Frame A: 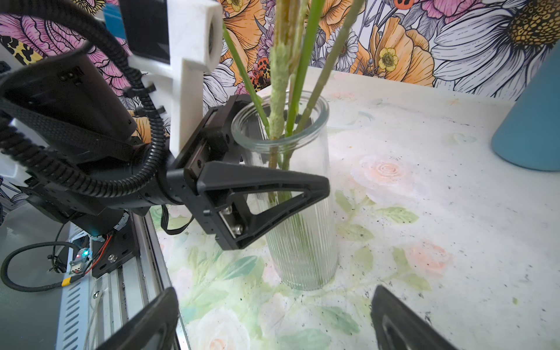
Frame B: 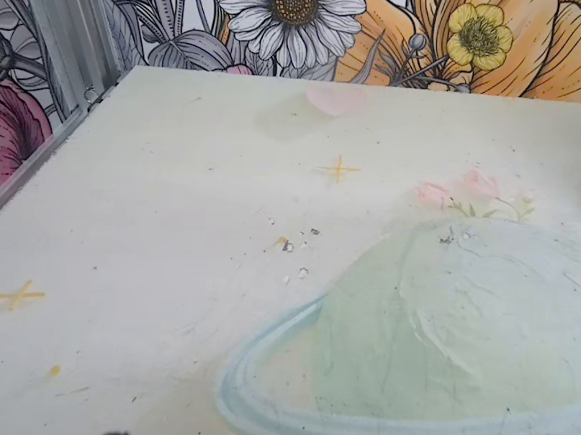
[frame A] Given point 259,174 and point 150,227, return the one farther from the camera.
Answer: point 150,227
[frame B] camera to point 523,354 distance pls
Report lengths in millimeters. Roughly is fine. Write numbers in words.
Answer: two hundred thirty millimetres
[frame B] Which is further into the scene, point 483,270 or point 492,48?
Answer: point 492,48
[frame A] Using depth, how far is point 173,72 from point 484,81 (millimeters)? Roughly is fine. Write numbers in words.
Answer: six hundred forty-four millimetres
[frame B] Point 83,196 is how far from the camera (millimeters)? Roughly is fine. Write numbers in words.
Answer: three hundred forty-two millimetres
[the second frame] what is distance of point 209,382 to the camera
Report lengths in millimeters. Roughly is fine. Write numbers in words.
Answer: two hundred thirty-nine millimetres
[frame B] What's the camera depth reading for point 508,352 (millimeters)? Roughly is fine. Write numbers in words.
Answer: two hundred thirty-two millimetres
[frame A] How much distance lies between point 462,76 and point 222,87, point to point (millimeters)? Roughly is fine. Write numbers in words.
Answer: six hundred seventy-seven millimetres
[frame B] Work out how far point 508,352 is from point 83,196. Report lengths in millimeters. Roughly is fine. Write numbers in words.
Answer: two hundred seventy-four millimetres
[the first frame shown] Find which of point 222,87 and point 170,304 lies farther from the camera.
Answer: point 222,87
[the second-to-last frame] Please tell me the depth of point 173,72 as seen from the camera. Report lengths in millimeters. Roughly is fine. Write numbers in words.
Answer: one hundred nine millimetres
